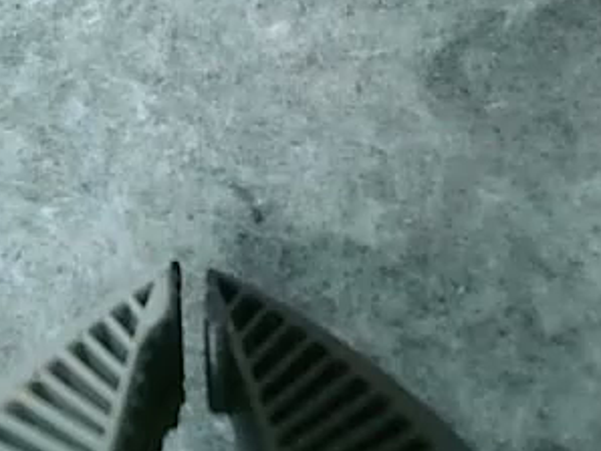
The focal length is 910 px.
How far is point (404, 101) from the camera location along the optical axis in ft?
0.558

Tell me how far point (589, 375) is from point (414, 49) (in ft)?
0.220

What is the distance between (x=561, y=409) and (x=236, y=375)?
7.8 cm

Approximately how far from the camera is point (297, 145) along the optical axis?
6.70 inches

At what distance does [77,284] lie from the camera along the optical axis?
16.9 cm

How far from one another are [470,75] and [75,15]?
7.5 cm

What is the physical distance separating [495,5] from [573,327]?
61 mm

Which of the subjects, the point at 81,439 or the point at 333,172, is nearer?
the point at 81,439

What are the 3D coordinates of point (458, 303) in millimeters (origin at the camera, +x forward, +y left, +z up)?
(169, -29, -14)

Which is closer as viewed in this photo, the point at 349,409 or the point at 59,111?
the point at 349,409

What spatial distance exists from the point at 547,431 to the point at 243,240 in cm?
6.4

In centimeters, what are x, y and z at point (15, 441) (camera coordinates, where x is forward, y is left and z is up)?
(9.9, 3.1, -2.3)

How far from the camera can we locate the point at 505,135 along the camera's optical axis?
0.170m

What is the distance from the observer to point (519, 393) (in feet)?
0.552

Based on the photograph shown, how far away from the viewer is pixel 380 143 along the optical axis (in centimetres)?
17.0

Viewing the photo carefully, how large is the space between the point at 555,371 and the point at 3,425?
0.341ft

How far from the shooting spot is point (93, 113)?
0.170 meters

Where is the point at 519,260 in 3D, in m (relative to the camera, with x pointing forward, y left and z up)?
(0.169, -0.040, -0.006)

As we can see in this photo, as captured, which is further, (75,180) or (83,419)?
(75,180)

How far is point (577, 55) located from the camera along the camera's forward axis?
17.0 centimetres

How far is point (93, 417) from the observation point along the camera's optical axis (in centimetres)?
10.2
